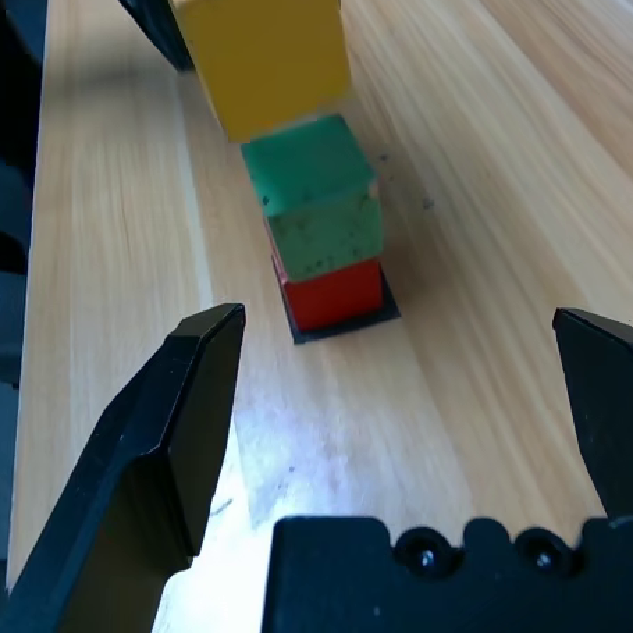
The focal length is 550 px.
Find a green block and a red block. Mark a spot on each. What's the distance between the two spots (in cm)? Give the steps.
Green block: pixel (313, 177), depth ~ 19.2 cm
Red block: pixel (348, 292), depth ~ 23.3 cm
Difference across the image ~ 4.2 cm
Depth difference = 23.3 - 19.2 = 4.1 cm
Total distance = sqrt(difference across the image**2 + depth difference**2) = sqrt(4.2**2 + 4.1**2) = 5.9 cm
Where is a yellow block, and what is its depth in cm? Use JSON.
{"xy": [260, 27], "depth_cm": 13.3}
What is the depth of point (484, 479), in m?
0.199
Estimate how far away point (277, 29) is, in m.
0.134
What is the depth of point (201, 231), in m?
0.286
